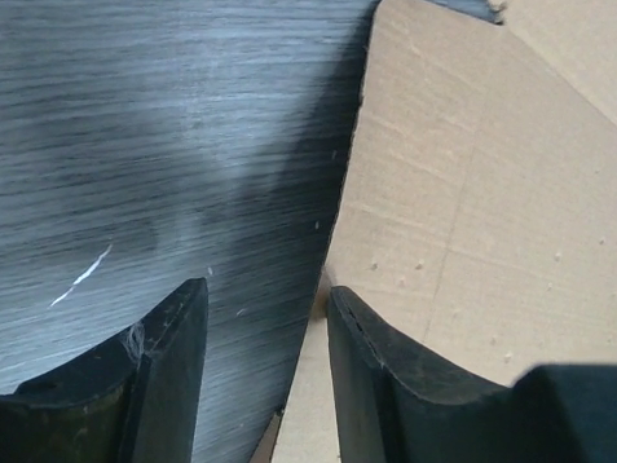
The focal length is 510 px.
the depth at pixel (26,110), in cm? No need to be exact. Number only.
12

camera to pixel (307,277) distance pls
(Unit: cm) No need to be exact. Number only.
20

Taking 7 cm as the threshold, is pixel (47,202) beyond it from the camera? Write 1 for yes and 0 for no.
1

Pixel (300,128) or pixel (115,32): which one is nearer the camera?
pixel (115,32)

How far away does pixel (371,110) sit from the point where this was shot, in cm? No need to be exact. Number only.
16

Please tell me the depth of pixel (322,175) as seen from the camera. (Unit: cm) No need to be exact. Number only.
18

